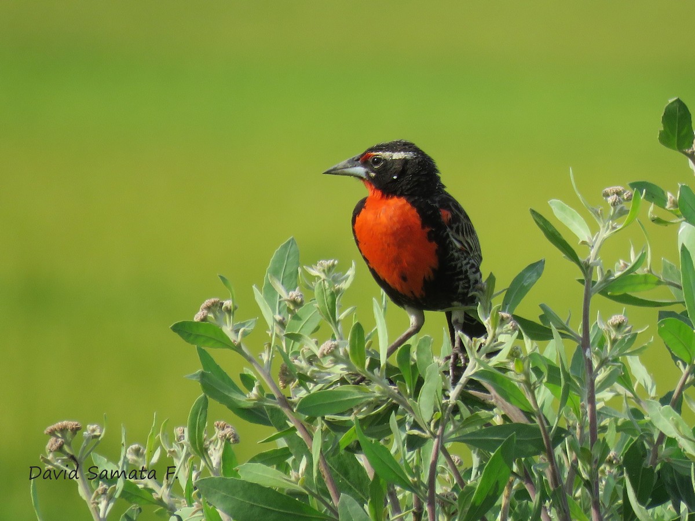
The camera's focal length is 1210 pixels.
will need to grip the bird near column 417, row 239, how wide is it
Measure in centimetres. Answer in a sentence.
The true width of the bird near column 417, row 239 is 5cm.

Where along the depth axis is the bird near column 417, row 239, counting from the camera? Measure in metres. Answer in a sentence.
In this image, the depth of the bird near column 417, row 239 is roughly 0.57m.

